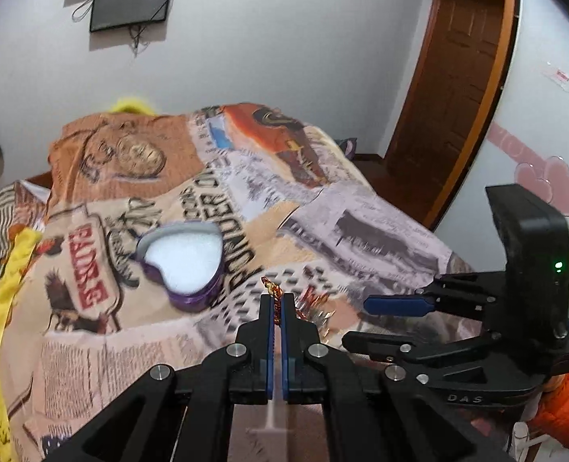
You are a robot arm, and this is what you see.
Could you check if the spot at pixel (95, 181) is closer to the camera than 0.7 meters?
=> Yes
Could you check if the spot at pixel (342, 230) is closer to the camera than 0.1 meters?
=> No
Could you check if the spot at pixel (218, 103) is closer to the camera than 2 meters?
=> Yes
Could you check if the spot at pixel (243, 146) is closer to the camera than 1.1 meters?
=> Yes
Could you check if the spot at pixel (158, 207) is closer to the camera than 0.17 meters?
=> No
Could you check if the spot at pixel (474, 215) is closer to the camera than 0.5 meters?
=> No
